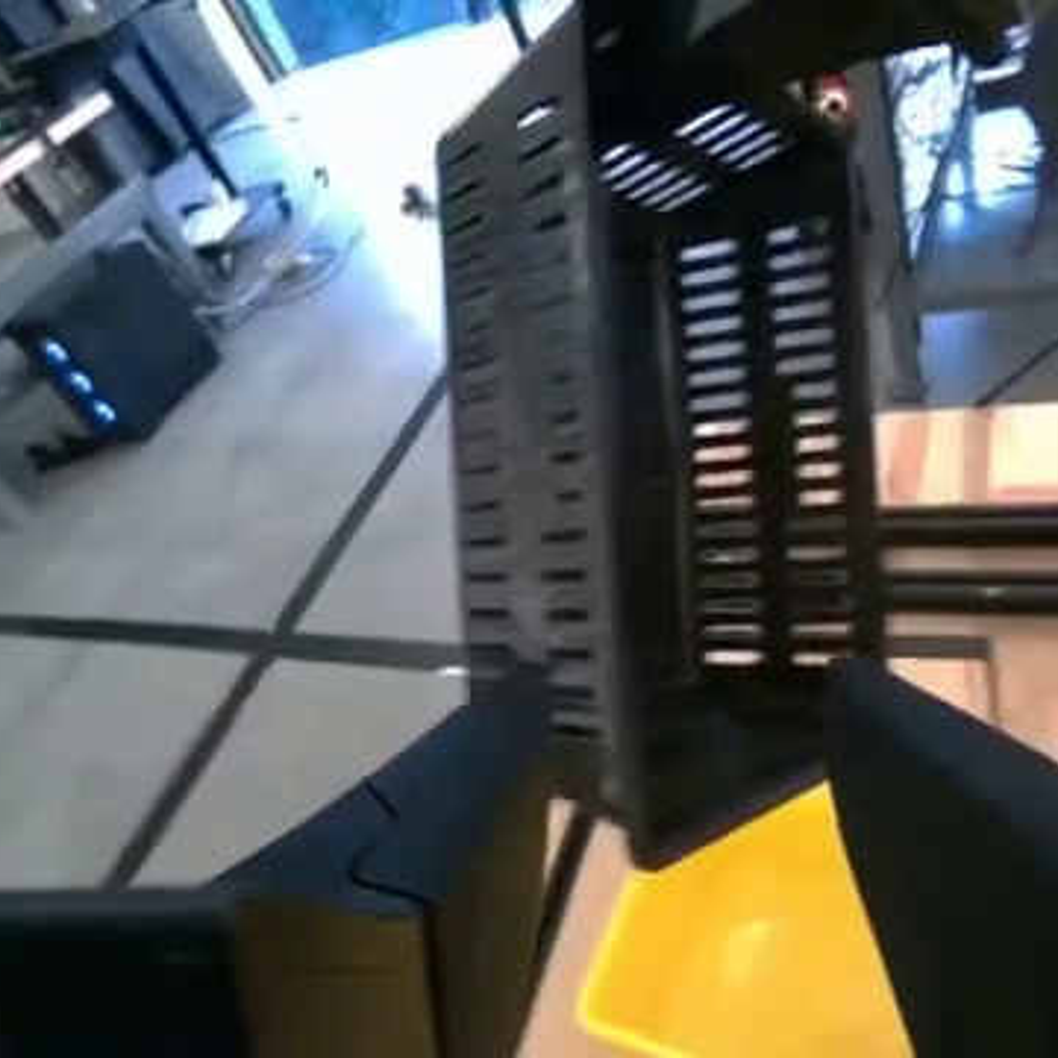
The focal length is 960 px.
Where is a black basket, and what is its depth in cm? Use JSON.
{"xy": [662, 427], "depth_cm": 25.6}
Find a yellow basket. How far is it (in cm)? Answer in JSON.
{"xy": [736, 974], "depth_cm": 43.1}
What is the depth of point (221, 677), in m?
2.195
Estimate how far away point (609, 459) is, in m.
0.163
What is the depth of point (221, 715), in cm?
209.9
